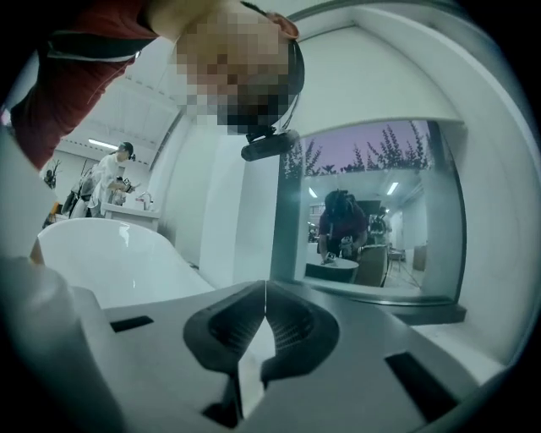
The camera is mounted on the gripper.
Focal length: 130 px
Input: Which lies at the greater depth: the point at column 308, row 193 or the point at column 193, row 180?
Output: The point at column 193, row 180.
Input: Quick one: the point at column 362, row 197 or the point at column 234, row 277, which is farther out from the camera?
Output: The point at column 362, row 197.
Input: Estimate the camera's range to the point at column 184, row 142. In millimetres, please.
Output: 1543 mm.
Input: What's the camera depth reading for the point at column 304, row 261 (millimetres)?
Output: 633 mm.
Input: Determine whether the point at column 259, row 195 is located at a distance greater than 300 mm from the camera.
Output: Yep.
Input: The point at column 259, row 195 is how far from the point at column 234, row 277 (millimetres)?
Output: 278 mm.
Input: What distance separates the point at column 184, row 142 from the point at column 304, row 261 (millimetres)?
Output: 2182 mm.
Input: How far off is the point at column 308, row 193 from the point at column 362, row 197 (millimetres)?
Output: 262 mm.
